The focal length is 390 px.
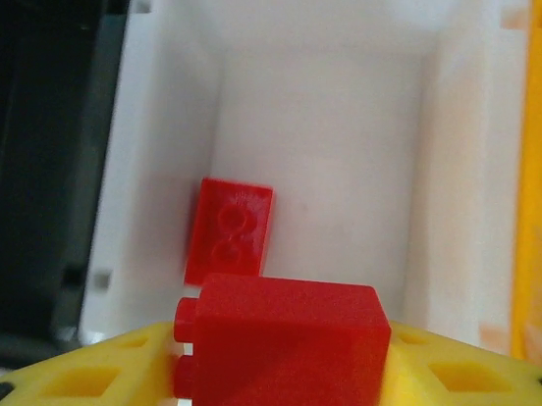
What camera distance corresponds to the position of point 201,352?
75 millimetres

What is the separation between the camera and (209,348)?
0.07m

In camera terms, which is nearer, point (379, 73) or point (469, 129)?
point (469, 129)

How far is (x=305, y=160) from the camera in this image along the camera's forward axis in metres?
0.19

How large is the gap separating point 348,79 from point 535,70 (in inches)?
3.58

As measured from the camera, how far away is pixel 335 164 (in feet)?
0.61

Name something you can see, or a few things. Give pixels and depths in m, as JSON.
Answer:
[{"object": "held brick", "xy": [286, 337], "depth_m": 0.074}]

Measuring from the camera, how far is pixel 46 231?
0.661ft

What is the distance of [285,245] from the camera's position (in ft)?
0.61

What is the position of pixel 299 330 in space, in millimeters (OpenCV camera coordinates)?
(6, 24, 74)

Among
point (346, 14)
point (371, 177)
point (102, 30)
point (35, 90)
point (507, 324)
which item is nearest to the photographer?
point (507, 324)

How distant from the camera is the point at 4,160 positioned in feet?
0.68

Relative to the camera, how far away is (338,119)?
0.19 meters

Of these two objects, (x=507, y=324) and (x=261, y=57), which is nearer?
(x=507, y=324)

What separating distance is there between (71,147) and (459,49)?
188 millimetres

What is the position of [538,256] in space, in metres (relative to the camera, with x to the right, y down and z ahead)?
(0.070, 0.014, 0.101)

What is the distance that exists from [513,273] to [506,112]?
0.04 meters

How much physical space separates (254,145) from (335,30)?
65 millimetres
